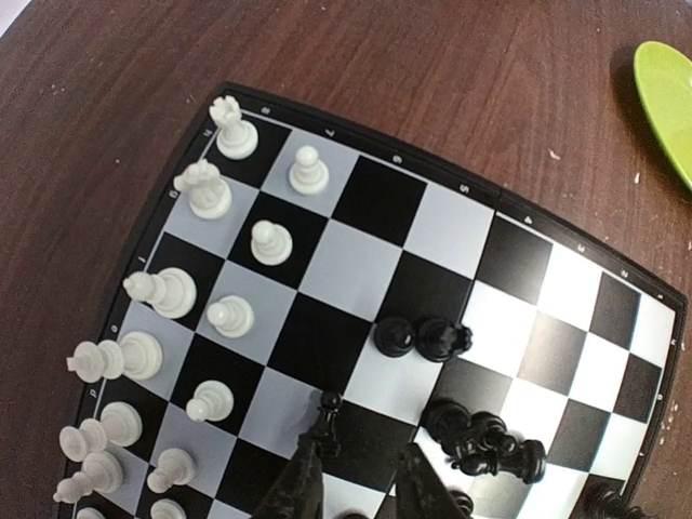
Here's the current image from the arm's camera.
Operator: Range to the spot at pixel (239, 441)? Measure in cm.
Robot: About 13 cm
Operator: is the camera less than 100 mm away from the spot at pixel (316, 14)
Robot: No
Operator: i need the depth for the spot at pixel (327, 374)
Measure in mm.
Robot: About 134 mm
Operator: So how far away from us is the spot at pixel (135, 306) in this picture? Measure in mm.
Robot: About 133 mm
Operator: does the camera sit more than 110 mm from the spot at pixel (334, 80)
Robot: Yes
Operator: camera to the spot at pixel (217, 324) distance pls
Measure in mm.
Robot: About 113 mm
